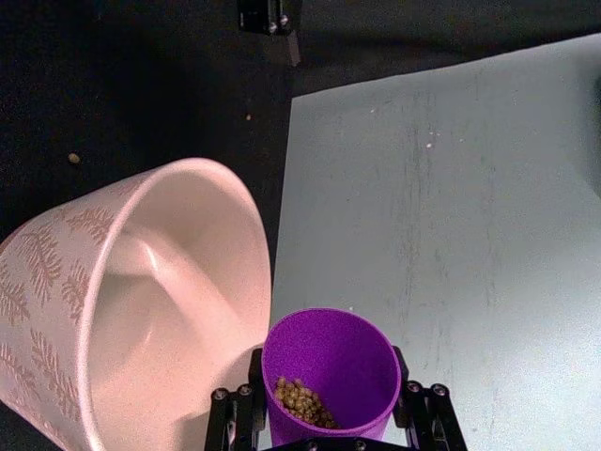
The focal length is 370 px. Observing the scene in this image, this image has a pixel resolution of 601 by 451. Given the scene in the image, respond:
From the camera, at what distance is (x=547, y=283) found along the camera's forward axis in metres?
0.614

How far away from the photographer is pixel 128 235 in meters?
0.197

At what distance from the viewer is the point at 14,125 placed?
0.155 m

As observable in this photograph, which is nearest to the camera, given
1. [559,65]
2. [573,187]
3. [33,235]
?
[33,235]

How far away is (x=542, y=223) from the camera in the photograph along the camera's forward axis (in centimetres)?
64.0

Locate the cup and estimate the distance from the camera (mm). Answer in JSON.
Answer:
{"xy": [330, 361], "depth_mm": 164}

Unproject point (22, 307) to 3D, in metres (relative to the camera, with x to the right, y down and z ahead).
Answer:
(-0.089, 0.026, 0.117)

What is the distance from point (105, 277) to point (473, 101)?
0.756 metres

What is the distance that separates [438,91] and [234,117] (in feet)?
1.863

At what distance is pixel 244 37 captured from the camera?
368 millimetres

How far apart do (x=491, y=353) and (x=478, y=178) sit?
0.312 metres

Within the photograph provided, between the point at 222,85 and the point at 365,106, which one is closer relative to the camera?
the point at 222,85

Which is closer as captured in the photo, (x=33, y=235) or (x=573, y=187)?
(x=33, y=235)

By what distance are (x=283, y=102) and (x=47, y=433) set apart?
0.413 meters

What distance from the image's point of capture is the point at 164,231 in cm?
20.8

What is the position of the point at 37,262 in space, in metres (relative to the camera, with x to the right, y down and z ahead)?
(-0.087, 0.012, 0.122)

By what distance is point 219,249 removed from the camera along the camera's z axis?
8.53 inches

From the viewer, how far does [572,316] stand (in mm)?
593

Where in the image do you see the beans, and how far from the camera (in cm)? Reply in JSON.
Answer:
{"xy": [300, 402], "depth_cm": 16.1}
